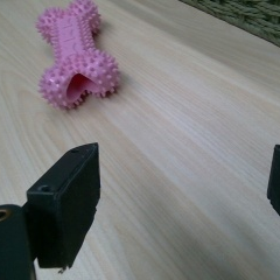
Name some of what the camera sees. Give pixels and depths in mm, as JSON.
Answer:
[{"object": "toy", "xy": [76, 52], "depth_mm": 188}]

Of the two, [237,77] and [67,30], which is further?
[67,30]

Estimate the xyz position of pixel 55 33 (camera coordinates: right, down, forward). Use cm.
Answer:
(-6.9, -8.8, 21.4)

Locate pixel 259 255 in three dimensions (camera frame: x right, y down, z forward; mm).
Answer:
(56, 54, 114)

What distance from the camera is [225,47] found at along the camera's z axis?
197 mm

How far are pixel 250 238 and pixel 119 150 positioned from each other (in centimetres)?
9.1

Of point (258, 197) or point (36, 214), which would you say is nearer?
point (36, 214)

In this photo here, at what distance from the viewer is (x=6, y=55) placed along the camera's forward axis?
0.265 meters

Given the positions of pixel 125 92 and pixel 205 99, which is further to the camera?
pixel 125 92

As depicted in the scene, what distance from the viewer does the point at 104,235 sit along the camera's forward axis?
0.138 m

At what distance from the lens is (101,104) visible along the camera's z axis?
193mm

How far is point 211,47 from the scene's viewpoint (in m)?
0.200

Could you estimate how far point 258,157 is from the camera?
139 millimetres

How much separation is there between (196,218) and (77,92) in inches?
4.87

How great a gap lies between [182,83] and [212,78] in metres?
0.022

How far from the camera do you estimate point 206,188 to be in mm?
138

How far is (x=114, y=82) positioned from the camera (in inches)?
7.29
